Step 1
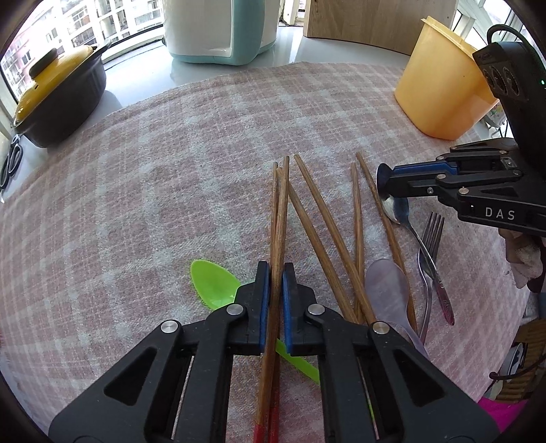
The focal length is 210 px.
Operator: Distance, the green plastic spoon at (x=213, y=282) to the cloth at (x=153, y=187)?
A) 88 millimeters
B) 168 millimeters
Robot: A)
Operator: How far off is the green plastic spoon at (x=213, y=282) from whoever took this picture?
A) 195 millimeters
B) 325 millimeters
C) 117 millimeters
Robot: C)
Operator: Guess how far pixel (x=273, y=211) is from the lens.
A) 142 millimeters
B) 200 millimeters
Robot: A)
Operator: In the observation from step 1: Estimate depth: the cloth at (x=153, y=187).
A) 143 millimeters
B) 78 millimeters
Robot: A)
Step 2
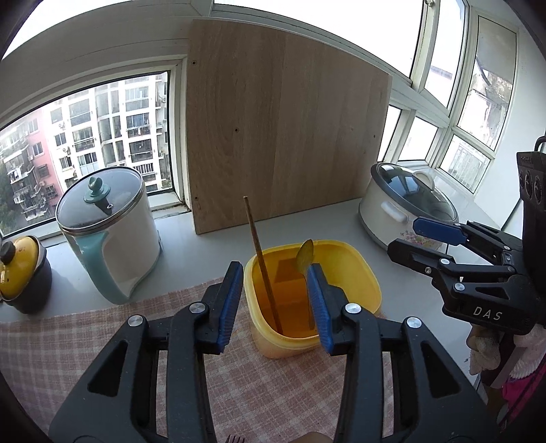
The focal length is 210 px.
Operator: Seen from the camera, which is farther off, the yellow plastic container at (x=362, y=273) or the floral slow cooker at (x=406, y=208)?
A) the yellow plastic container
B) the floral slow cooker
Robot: B)
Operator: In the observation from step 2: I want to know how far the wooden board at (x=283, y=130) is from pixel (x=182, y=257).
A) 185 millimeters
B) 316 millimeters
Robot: B)
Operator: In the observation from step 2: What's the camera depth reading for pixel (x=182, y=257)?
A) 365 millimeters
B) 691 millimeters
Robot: A)
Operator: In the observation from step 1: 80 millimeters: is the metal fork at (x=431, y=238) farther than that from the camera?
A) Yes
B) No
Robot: A)
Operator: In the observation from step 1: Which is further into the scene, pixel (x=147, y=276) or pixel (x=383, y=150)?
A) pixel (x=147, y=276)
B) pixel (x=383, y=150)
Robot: B)
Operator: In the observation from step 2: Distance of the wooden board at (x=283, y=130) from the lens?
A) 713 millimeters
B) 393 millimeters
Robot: B)
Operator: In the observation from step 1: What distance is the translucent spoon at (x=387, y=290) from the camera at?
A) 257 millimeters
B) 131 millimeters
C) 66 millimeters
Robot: B)
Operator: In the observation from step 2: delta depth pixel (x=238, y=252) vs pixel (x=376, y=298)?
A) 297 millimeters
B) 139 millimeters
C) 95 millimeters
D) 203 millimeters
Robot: D)
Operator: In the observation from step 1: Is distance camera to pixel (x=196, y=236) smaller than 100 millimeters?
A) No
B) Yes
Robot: A)
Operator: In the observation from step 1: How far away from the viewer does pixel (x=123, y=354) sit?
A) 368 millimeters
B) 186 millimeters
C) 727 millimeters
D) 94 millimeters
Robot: D)
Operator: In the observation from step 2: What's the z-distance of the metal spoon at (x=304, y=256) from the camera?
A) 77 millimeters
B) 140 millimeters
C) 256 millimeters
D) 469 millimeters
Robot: C)
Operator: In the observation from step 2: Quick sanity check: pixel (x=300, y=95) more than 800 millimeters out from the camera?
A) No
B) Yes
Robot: A)
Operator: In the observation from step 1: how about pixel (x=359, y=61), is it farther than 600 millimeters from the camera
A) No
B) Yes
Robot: A)
